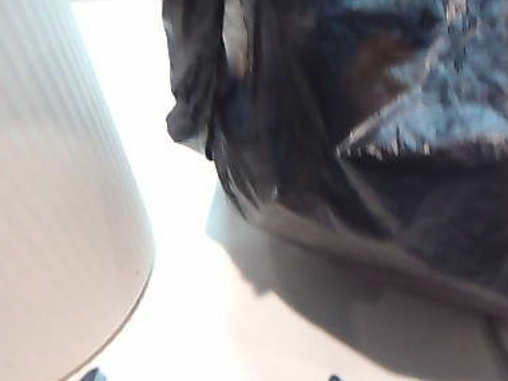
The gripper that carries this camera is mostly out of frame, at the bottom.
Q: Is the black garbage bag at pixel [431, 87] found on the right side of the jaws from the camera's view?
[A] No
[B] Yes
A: B
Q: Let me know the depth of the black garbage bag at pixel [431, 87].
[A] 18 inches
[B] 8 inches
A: B
